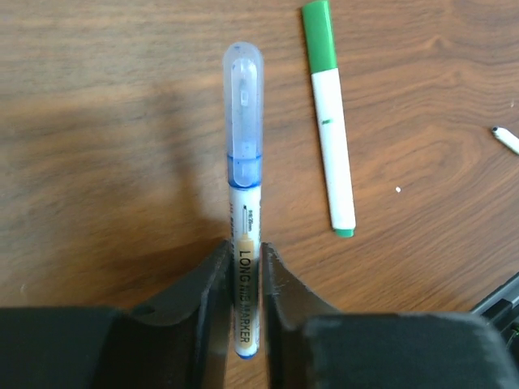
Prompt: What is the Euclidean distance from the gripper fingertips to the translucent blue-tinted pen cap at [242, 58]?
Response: I estimate 8.6 centimeters.

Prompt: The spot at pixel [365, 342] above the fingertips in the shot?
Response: No.

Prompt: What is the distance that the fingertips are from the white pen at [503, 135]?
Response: About 26.0 centimeters from the white pen at [503, 135].

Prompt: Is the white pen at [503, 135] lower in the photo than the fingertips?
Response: No.

